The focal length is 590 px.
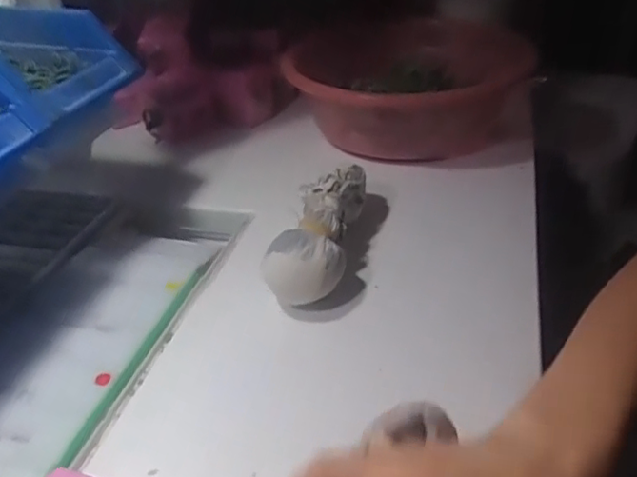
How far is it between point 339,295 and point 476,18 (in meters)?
0.446

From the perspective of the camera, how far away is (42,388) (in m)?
0.384

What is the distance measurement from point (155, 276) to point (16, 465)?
0.174 metres

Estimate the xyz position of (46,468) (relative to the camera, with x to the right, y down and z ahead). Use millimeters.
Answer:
(-155, 132, 337)

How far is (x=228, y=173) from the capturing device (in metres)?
0.617

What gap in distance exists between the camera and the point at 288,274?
426 millimetres

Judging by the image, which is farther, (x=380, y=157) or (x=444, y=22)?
(x=444, y=22)

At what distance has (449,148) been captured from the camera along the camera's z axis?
59.4 cm

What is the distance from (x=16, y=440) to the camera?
1.157 feet

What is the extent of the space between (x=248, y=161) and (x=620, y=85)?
0.534 meters

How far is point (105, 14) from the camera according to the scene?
77.4cm

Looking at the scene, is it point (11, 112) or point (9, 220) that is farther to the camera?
point (9, 220)

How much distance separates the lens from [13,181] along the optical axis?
44.2 centimetres

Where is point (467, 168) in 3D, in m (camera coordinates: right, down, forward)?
(0.149, -0.071, 0.592)

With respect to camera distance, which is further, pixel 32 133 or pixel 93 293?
pixel 93 293

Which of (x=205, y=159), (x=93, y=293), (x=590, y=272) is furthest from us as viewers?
(x=590, y=272)

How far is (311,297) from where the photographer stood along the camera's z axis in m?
0.431

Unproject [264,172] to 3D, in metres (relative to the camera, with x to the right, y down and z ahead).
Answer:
(-0.055, -0.067, 0.601)

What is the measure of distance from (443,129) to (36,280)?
0.391m

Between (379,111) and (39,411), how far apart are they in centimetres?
37.8

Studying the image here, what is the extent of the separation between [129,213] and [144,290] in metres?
0.165

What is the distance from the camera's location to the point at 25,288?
1.584 ft

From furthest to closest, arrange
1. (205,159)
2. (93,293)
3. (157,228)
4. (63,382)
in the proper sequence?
(205,159), (157,228), (93,293), (63,382)
